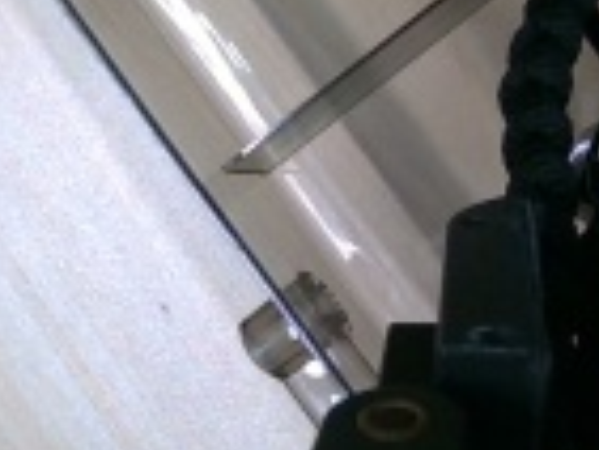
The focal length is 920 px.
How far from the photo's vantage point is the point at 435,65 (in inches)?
6.71

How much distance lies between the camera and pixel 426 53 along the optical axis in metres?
0.17

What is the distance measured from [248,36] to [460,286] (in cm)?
10.7

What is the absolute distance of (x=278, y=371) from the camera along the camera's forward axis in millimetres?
132

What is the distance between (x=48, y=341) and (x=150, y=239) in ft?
0.09

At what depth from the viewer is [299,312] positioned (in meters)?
0.13

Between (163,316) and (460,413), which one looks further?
(163,316)

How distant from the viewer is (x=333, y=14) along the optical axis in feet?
0.57

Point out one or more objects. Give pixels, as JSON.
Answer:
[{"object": "black braided cord", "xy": [596, 78]}]

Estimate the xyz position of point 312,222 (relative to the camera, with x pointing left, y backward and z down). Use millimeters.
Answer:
(-3, -177, 0)

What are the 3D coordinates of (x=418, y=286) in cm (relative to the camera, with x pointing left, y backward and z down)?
(-2.3, -17.2, 1.2)

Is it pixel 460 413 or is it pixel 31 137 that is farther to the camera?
pixel 31 137

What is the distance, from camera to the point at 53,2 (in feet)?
0.61

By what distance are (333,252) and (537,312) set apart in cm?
9.9

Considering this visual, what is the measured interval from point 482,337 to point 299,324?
5.6 centimetres

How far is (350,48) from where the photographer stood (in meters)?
0.17

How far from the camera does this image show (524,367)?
0.07m
